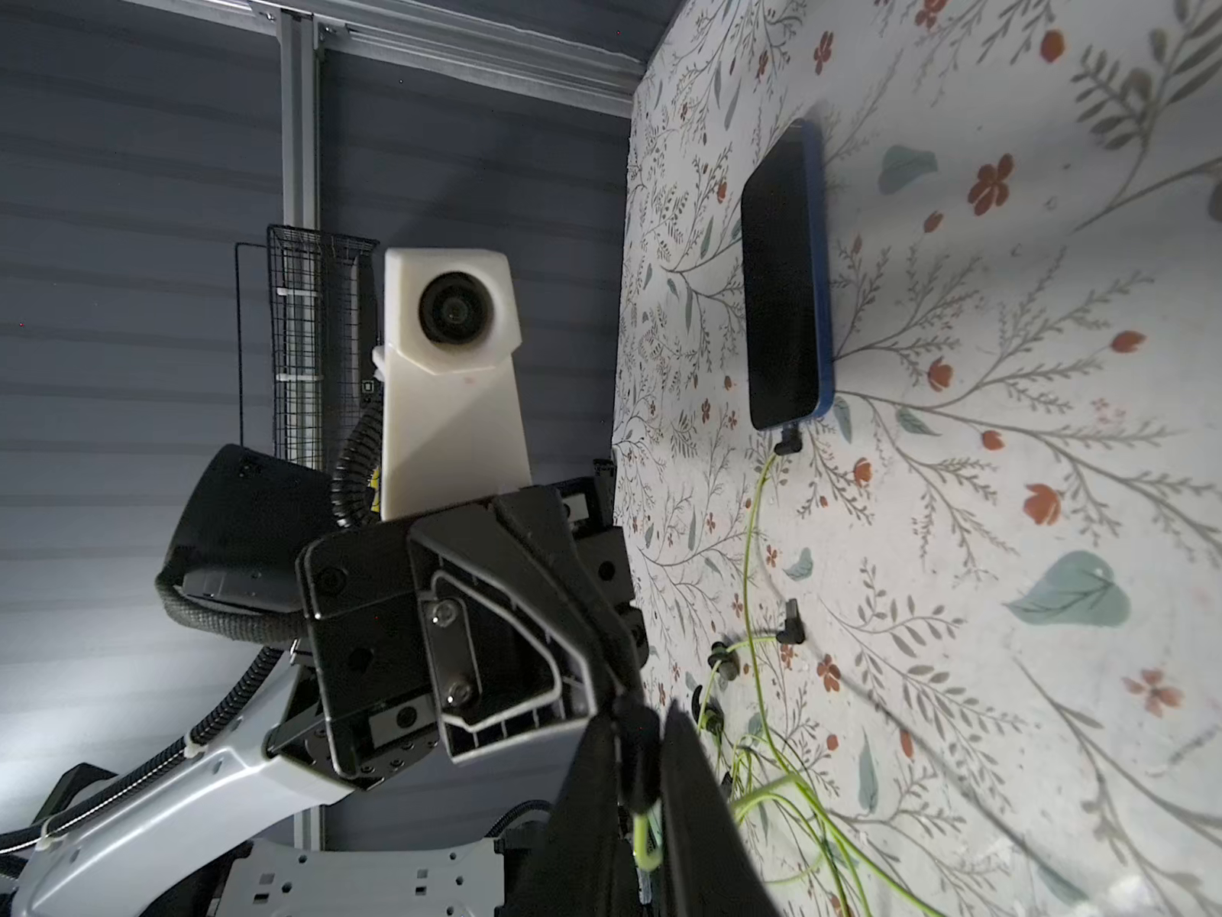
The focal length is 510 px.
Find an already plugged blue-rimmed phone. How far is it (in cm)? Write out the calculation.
Pixel: (786, 277)
Opposite edges: (779, 138), (795, 450)
Size in pixels = √((795 − 779)² + (450 − 138)²) = 312 px
Real size ≈ 15.8 cm
Depth = focal length × real size / size in pixels = 510 × 15.8 / 312 = 25.8 cm
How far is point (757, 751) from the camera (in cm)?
30.5
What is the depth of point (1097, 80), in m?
0.142
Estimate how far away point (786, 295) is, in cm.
27.3
